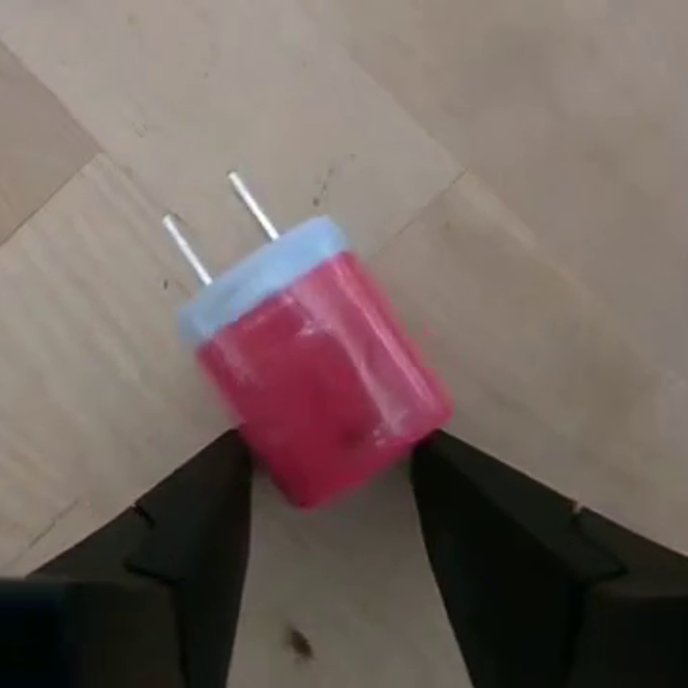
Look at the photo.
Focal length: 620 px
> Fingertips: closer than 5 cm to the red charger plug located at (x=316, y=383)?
yes
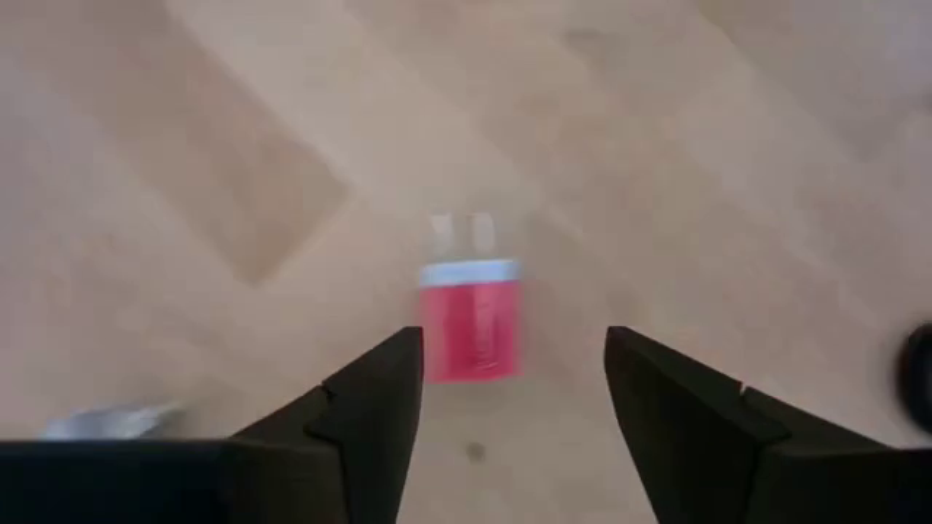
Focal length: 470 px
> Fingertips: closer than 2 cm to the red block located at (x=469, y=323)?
no
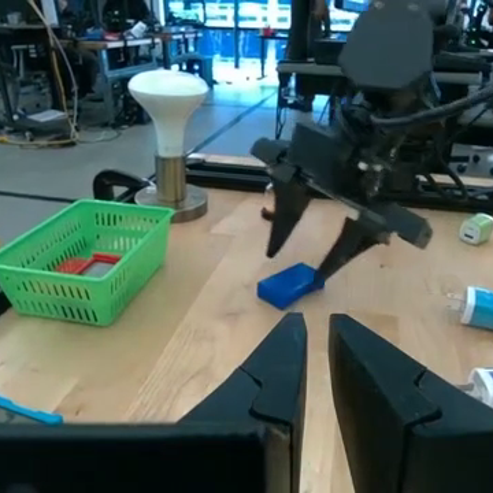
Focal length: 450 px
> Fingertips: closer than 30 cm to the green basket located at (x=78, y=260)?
no
